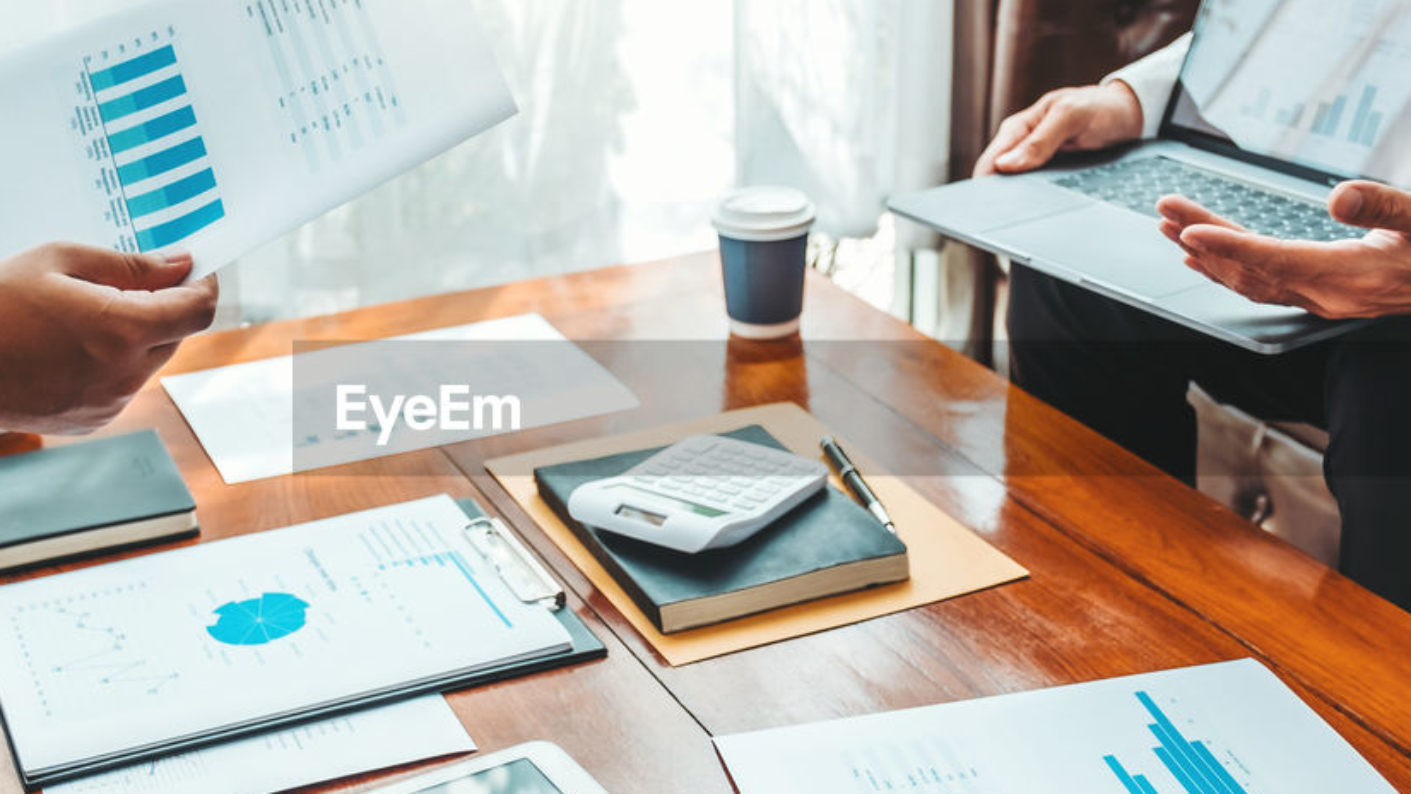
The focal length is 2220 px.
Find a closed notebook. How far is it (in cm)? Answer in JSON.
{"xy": [746, 565], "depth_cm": 120.2}
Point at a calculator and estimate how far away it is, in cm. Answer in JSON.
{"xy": [698, 493], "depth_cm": 123.9}
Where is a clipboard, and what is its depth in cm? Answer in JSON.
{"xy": [479, 538], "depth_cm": 126.0}
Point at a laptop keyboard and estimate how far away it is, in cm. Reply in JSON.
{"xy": [1210, 195], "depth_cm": 163.1}
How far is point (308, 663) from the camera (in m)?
1.14
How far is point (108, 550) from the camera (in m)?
1.26
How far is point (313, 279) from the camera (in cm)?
196.4
